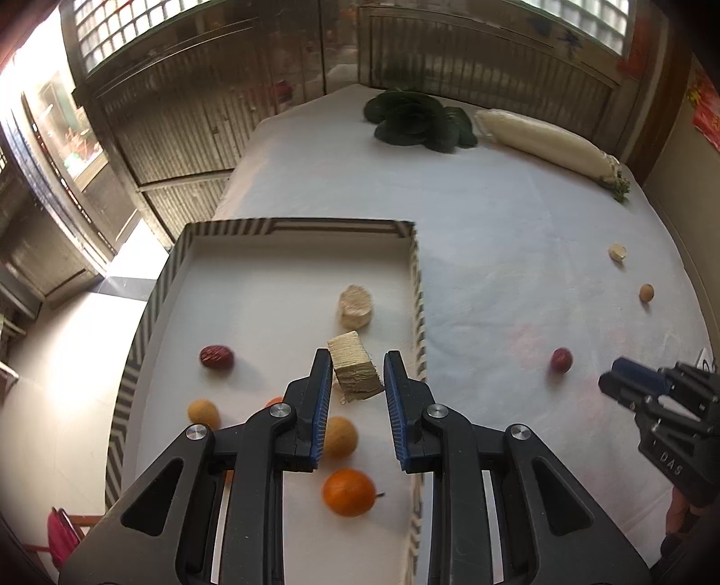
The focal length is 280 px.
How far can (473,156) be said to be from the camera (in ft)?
1.154

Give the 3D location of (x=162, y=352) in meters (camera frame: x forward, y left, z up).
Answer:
(0.201, 0.174, -0.052)

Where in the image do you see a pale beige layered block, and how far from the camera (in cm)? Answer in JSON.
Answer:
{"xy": [352, 367], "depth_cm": 11.2}

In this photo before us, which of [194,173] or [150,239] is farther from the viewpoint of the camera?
[150,239]

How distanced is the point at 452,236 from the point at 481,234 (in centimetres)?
3.6

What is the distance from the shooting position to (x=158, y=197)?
2.616ft

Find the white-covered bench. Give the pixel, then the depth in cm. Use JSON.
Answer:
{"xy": [495, 270], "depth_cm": 24.4}

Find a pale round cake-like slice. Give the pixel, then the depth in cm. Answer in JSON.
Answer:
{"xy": [356, 305], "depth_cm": 20.5}

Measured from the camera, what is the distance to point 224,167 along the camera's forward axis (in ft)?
2.296

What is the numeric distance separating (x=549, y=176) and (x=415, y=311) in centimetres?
36.1

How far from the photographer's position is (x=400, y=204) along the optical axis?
0.292 metres

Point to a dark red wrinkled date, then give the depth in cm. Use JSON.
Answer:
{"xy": [216, 357], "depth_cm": 18.7}

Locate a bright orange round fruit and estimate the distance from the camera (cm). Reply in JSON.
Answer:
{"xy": [349, 492], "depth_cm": 12.9}

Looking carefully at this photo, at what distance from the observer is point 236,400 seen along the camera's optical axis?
18.4cm

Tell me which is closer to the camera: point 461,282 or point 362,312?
point 362,312

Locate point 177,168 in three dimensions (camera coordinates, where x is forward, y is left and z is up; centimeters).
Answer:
(69.1, 57.9, 40.4)

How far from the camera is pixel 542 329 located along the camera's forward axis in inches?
8.29

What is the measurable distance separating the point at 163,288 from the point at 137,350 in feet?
0.208

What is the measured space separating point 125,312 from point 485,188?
166.3 centimetres

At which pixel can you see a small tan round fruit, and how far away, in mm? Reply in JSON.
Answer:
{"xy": [204, 413], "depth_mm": 160}

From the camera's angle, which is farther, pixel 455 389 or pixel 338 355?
pixel 455 389

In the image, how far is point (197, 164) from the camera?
684 millimetres

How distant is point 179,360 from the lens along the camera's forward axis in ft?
0.651
